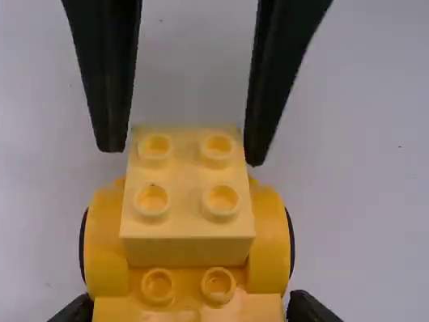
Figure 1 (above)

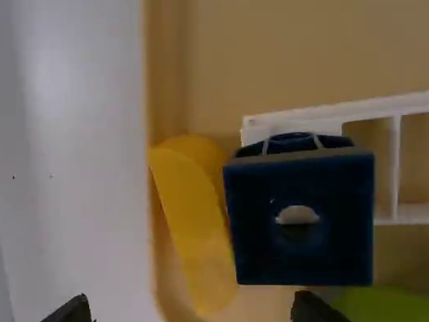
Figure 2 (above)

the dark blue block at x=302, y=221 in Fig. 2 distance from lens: 9.7 cm
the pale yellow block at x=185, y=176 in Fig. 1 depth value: 8.4 cm
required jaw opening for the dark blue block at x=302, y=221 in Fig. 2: 4.2 cm
